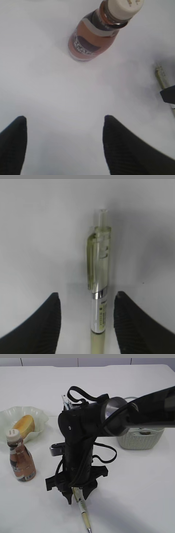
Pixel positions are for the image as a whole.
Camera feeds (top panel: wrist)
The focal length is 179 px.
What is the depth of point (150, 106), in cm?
33.8
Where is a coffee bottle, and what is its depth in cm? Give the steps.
Pixel: (91, 40)
Edges: (89, 13), (116, 35)
Size in the image = √((116 − 89)² + (35 − 13)²) = 35 px
True size ≈ 4.4 cm
Distance = focal length × true size ÷ size in the image = 179 × 4.4 ÷ 35 = 22.5 cm
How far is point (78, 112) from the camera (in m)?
0.31
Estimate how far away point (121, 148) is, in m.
0.09
